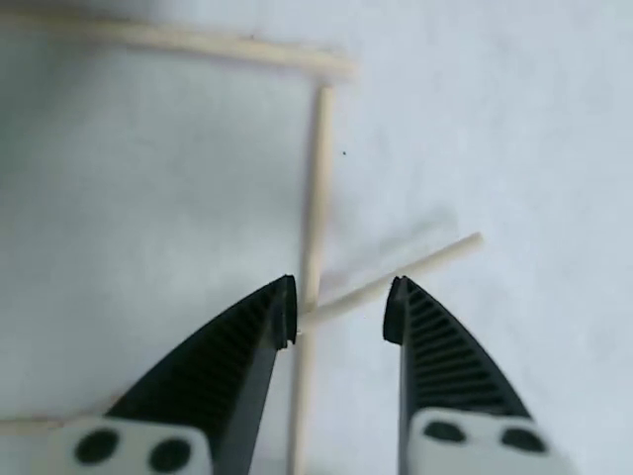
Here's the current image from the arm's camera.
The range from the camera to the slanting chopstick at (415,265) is 152 mm.
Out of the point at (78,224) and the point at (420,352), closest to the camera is the point at (420,352).
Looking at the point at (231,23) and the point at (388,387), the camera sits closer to the point at (231,23).
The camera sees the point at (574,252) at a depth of 147 mm.
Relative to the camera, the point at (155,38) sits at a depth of 130 mm.
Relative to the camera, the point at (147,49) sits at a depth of 131 mm.
